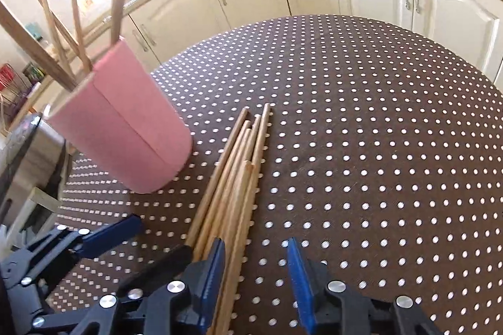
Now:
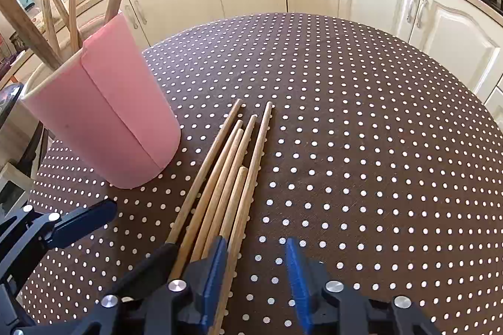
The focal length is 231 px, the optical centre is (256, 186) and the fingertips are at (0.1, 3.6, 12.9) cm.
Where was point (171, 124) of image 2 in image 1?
[182, 132]
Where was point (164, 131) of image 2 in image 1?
[176, 139]
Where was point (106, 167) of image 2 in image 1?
[125, 175]
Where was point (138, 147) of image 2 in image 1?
[153, 154]
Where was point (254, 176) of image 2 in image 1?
[257, 168]
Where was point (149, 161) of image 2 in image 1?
[164, 166]
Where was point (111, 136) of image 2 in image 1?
[123, 146]
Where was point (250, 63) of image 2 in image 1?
[250, 69]
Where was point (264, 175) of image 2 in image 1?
[268, 166]
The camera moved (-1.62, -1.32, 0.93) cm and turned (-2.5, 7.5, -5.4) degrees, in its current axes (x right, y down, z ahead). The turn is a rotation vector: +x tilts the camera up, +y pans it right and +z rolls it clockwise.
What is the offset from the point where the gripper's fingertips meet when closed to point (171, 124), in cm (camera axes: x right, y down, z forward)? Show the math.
In image 1: (182, 132)
Lens distortion: too large to triangulate
Estimated depth ≈ 15.4 cm
Right of the camera ≈ -6.1 cm
Down from the camera ≈ -4.5 cm
From the fingertips = (right, down, depth) − fingertips = (-6.1, -4.5, 15.4) − (0.1, 3.6, 12.9) = (-6.2, -8.1, 2.5) cm
Between the fingers? no
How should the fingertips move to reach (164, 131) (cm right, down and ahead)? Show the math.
In image 1: (176, 139)
Lens distortion: too large to triangulate
Estimated depth ≈ 14.7 cm
Right of the camera ≈ -6.3 cm
Down from the camera ≈ -3.8 cm
From the fingertips = (right, down, depth) − fingertips = (-6.3, -3.8, 14.7) − (0.1, 3.6, 12.9) = (-6.4, -7.4, 1.8) cm
Between the fingers? no
